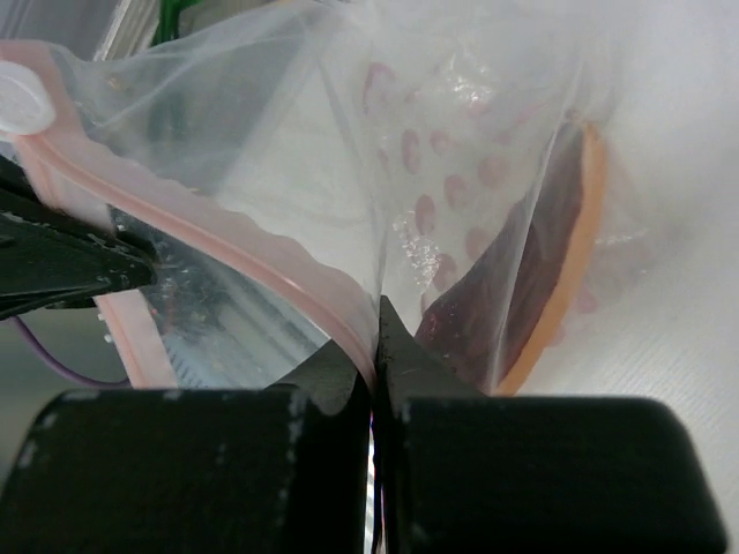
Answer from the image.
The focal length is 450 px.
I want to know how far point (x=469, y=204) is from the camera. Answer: 404 millimetres
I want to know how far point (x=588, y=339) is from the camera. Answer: 353 millimetres
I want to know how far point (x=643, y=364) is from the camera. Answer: 328 millimetres
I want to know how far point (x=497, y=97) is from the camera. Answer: 398 millimetres
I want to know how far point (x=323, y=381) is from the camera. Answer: 93 millimetres
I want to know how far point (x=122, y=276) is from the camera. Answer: 143 millimetres
